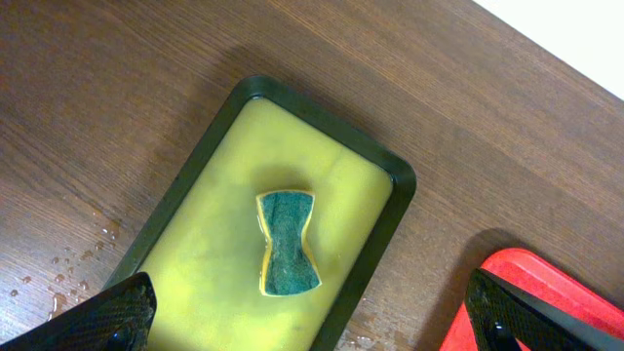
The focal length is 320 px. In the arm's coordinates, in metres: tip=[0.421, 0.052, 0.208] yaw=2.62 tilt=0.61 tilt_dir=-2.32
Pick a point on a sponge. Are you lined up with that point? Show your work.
Sponge: pixel (289, 278)
Going straight down, the gripper lands at: (279, 243)
Error right in the picture ≈ 0.009 m
Error up in the picture ≈ -0.030 m
Picture right, in the arm's axes = (cos(yaw), sin(yaw)) = (cos(2.62), sin(2.62)) = (-0.867, 0.498)
Picture up, in the arm's axes = (-sin(yaw), cos(yaw)) = (-0.498, -0.867)
Move = error right × picture right + error up × picture up = 0.009 × (-0.867, 0.498) + (-0.030) × (-0.498, -0.867) = (0.007, 0.030) m
Goal = tip + move = (0.421, 0.052) + (0.007, 0.030) = (0.428, 0.082) m
Length of the move = √(0.007² + 0.030²) = 0.031 m
Lined up (within 0.02 m)? 0.031 ≥ 0.02, so no
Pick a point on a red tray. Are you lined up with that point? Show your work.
Red tray: pixel (514, 263)
Going straight down, the gripper lands at: (279, 243)
Error right in the picture ≈ 0.256 m
Error up in the picture ≈ -0.026 m
Picture right, in the arm's axes = (cos(yaw), sin(yaw)) = (cos(2.62), sin(2.62)) = (-0.867, 0.498)
Picture up, in the arm's axes = (-sin(yaw), cos(yaw)) = (-0.498, -0.867)
Move = error right × picture right + error up × picture up = 0.256 × (-0.867, 0.498) + (-0.026) × (-0.498, -0.867) = (-0.209, 0.150) m
Goal = tip + move = (0.421, 0.052) + (-0.209, 0.150) = (0.212, 0.202) m
Length of the move = √((-0.209)² + 0.150²) = 0.257 m
Lined up (within 0.02 m)? 0.257 ≥ 0.02, so no
